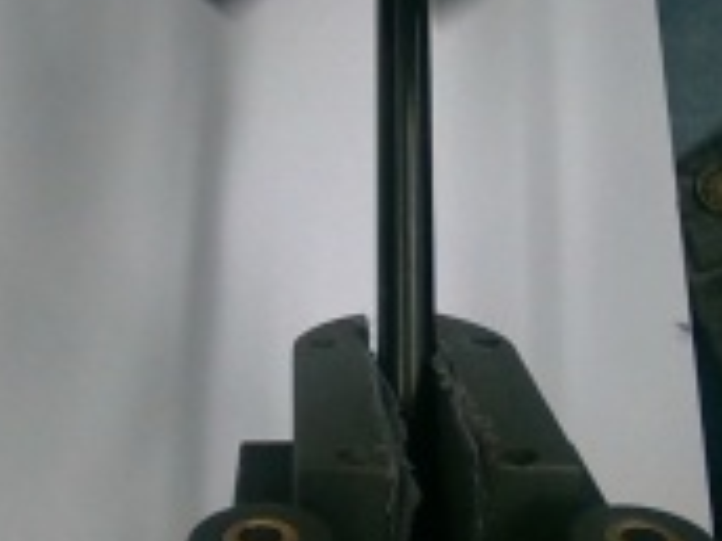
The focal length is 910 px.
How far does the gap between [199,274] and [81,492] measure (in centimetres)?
4.7

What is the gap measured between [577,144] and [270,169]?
0.208 ft

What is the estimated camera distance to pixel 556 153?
19.2 centimetres

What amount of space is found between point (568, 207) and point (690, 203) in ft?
0.386

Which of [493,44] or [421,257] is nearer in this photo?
[421,257]

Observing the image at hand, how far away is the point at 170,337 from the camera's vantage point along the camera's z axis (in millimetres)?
173

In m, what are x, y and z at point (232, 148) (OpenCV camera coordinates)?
(-0.026, -0.025, 0.187)

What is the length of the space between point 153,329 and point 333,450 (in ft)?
0.331

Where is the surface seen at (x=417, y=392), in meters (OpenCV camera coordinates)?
(0.006, 0.013, 0.096)

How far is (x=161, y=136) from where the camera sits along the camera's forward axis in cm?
18.7

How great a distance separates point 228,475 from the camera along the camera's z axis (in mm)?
165

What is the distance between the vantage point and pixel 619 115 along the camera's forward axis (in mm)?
195

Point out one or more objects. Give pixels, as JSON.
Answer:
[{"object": "thin black stick", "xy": [400, 148]}]

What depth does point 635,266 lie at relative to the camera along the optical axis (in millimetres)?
185

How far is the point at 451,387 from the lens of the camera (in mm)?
92

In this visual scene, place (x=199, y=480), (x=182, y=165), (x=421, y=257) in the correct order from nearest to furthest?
(x=421, y=257) < (x=199, y=480) < (x=182, y=165)

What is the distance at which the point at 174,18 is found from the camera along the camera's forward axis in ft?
0.642

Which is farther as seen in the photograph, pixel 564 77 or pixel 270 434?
pixel 564 77
